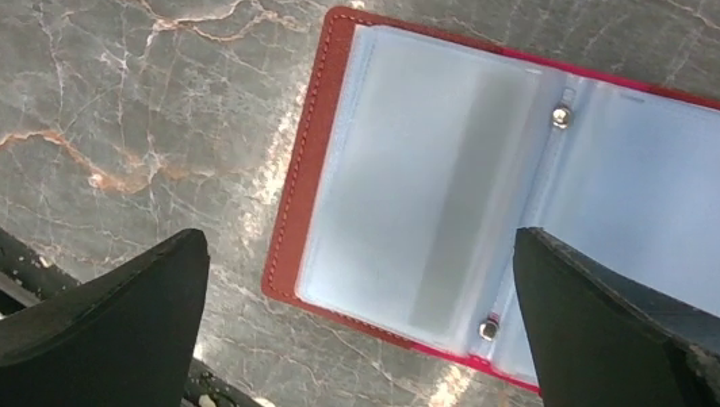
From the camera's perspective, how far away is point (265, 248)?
21.3 cm

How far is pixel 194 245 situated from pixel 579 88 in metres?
0.116

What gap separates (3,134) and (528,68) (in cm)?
20.4

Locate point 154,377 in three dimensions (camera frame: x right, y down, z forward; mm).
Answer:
(-39, 33, 114)

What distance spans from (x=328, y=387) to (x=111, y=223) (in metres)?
0.104

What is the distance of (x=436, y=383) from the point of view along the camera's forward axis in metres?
0.207

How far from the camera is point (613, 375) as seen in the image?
0.092 meters

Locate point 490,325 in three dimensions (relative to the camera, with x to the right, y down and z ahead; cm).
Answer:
(4.2, 3.9, 19.0)

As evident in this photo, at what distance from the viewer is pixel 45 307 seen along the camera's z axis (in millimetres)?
96

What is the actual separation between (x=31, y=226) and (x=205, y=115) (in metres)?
0.093

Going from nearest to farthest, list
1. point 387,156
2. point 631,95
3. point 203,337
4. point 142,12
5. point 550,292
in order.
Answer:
point 550,292 → point 631,95 → point 387,156 → point 142,12 → point 203,337

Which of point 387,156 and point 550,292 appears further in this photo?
point 387,156

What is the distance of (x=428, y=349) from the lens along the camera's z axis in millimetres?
202

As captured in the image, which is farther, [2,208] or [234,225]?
[2,208]

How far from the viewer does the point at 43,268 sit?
24.4 cm

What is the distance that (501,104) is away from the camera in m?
0.172

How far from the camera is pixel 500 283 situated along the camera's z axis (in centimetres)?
18.6

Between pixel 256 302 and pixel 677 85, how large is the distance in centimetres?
15.8

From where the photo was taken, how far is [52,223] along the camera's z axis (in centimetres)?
23.6

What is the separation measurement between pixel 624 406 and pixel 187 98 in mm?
172

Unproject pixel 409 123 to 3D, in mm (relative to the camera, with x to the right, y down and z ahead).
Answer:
(15, -25, 180)

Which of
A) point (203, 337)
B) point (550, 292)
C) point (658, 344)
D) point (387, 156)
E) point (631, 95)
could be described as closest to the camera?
point (658, 344)

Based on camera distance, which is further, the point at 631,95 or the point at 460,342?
the point at 460,342
